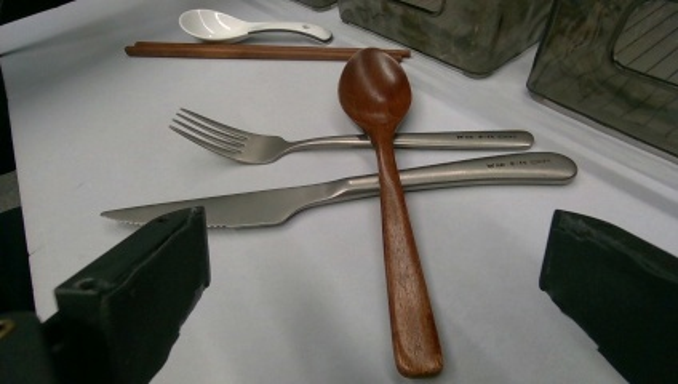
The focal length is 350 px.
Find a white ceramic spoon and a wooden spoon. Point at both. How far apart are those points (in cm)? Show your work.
White ceramic spoon: at (232, 28), depth ~ 29.5 cm
Wooden spoon: at (392, 223), depth ~ 14.7 cm
Offset across the image ~ 19.0 cm
Depth offset = 29.5 - 14.7 = 14.8 cm
Distance = sqrt(offset across the image**2 + depth offset**2) = sqrt(19.0**2 + 14.8**2) = 24.1 cm
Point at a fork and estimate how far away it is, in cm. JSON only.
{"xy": [264, 146], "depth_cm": 19.9}
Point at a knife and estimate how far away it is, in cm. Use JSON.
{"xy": [336, 192], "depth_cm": 16.6}
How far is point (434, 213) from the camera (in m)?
0.15
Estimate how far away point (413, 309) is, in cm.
12.5
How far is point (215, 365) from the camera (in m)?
0.13
